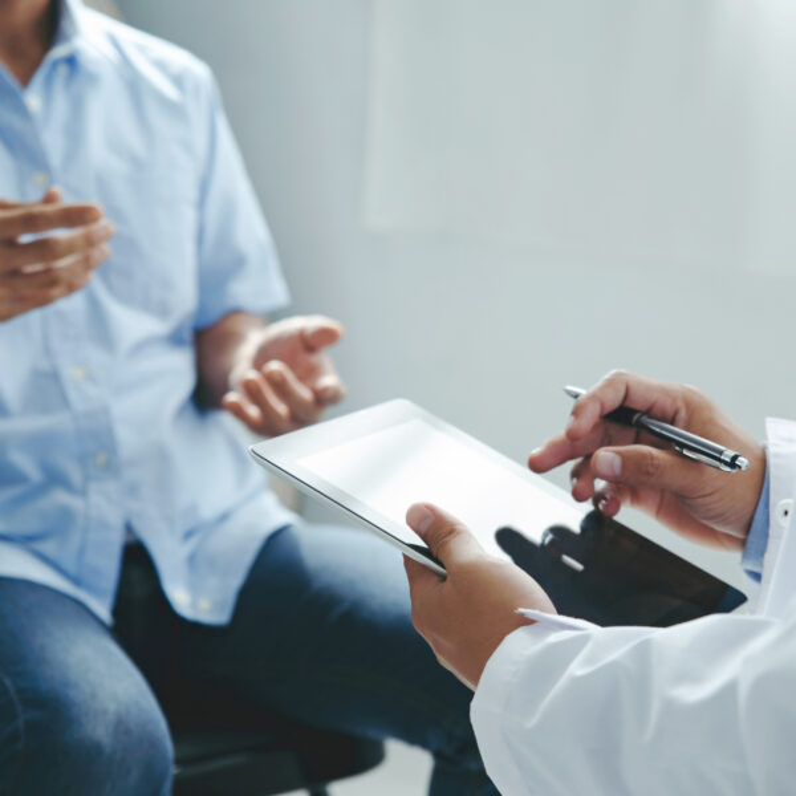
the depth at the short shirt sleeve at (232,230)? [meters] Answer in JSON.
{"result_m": 1.211}
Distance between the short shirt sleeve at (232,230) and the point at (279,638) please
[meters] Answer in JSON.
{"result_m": 0.382}
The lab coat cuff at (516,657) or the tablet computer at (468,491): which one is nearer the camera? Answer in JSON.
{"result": "lab coat cuff"}
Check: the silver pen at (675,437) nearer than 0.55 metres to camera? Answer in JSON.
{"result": false}
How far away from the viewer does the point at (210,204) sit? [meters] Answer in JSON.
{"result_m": 1.202}
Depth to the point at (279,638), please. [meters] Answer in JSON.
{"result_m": 1.020}
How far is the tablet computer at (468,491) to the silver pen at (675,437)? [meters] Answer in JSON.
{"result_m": 0.136}
